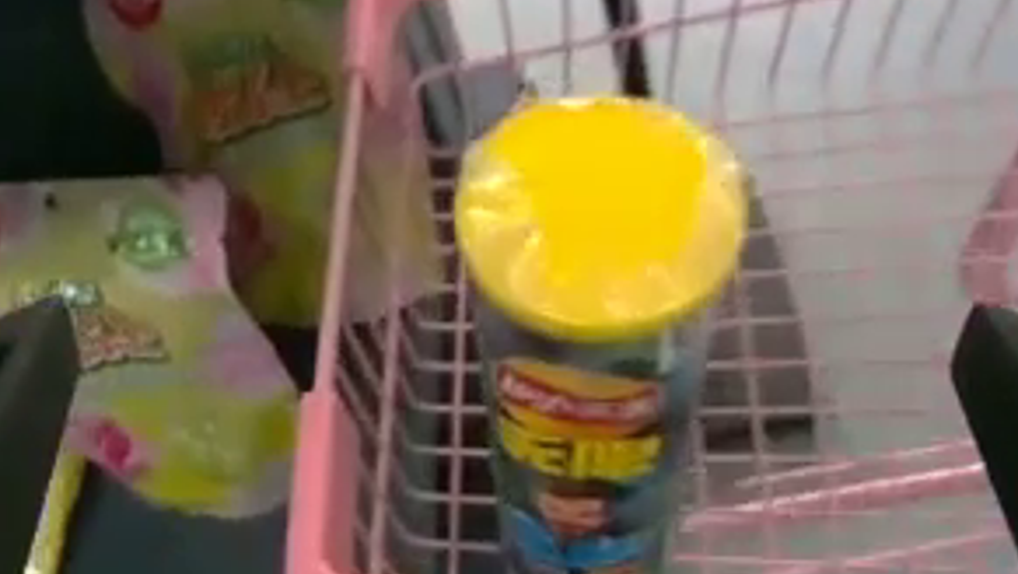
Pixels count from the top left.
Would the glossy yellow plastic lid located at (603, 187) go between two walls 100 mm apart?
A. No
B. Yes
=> B.
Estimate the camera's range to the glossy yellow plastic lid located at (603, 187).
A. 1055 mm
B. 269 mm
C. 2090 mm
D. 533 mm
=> B.
